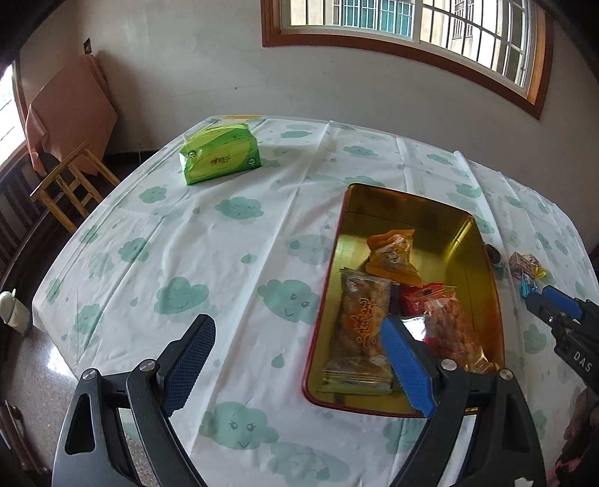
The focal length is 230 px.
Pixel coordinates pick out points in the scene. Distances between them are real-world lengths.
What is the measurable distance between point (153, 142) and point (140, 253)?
1.845 m

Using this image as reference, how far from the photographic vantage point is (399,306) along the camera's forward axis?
0.659ft

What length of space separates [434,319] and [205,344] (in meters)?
0.179

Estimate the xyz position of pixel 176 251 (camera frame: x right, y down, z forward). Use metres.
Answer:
(-0.155, -0.004, 0.266)

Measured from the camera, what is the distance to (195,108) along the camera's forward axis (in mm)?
1207

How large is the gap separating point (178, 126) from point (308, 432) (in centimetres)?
184.5

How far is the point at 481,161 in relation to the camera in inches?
36.03

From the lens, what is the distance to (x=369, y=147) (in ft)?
1.438

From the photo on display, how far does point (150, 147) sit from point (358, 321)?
2.144 meters

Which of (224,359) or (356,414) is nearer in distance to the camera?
(356,414)

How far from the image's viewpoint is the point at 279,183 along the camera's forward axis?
0.344 meters

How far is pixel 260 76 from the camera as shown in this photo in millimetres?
986

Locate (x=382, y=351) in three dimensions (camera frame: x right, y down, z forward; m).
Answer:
(0.065, 0.074, 0.159)

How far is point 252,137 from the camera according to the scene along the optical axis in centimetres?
34.0

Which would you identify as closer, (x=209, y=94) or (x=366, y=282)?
(x=366, y=282)

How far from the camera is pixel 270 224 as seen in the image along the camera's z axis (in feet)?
0.955

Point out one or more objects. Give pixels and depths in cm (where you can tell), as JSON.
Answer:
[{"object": "long brown cracker packet", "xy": [359, 330], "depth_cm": 16.9}, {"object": "white cup", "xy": [11, 311]}, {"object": "orange packet", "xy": [393, 259], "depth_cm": 22.3}, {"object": "red packet", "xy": [446, 318], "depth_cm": 17.3}, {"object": "green tissue pack", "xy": [221, 154], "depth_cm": 33.8}, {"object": "wooden chair", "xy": [71, 187]}]

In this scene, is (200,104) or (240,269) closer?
(240,269)
